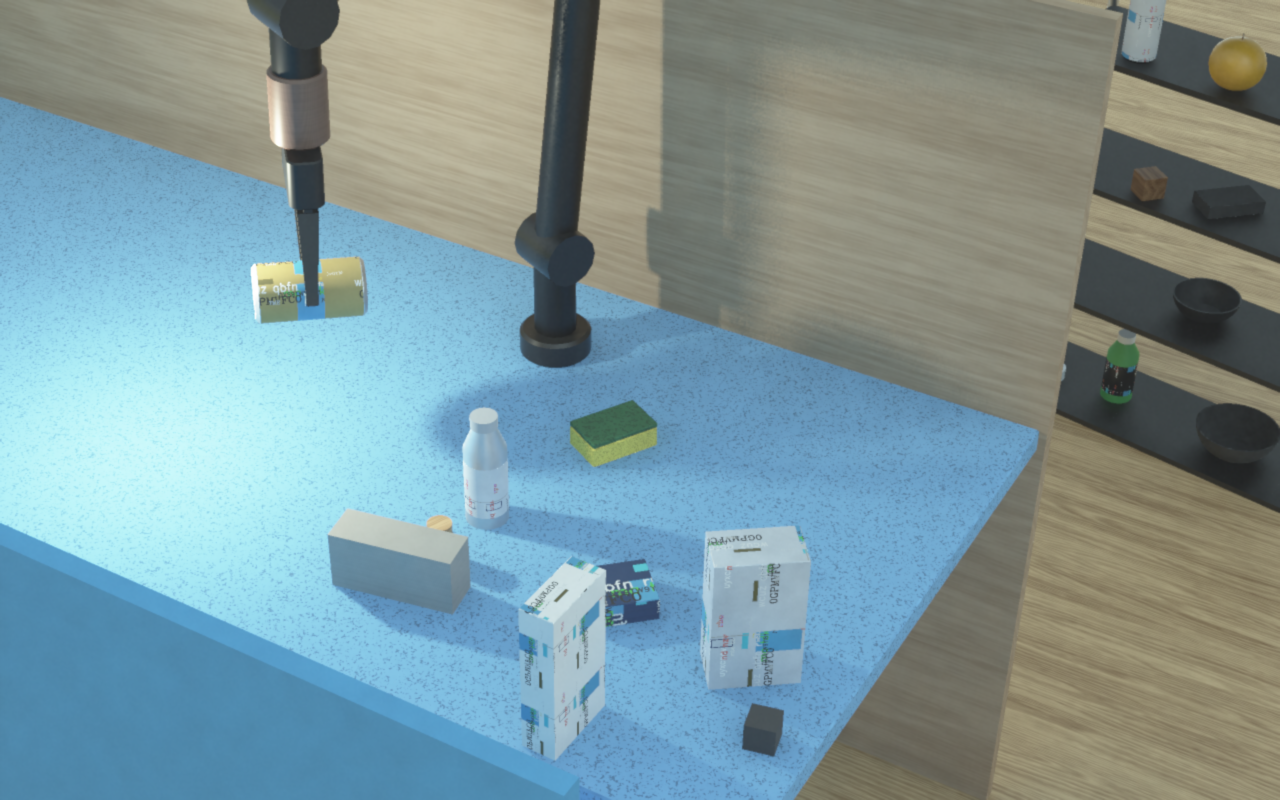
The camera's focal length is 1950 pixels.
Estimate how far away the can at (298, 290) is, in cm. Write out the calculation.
Actual span ≈ 12.3 cm
Opposite edges: (253, 294), (366, 285)
Span in the image = √((366 - 253)² + (294 - 285)²) = 113 px
Distance from the camera = focal length · actual span / span in the image = 1950 · 12.3 / 113 = 212.3 cm
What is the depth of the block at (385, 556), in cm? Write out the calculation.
Actual span ≈ 15.0 cm
Opposite edges: (328, 543), (469, 577)
Span in the image = √((469 - 328)² + (577 - 543)²) = 145 px
Distance from the camera = focal length · actual span / span in the image = 1950 · 15.0 / 145 = 201.7 cm
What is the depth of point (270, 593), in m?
2.05
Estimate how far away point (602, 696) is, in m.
1.91
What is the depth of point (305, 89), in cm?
199.1
